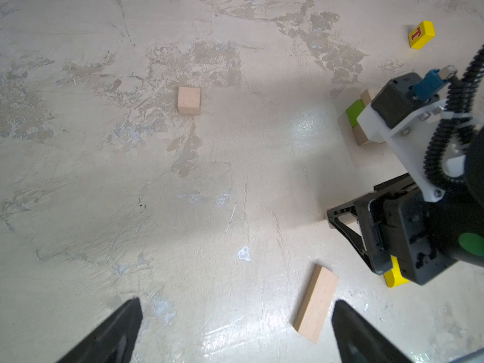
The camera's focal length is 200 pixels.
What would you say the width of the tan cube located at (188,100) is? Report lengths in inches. ~1.2 in
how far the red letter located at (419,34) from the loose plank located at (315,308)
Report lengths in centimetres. ~47.1 cm
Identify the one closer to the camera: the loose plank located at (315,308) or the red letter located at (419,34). the loose plank
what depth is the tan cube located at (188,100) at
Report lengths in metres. ~0.278 m
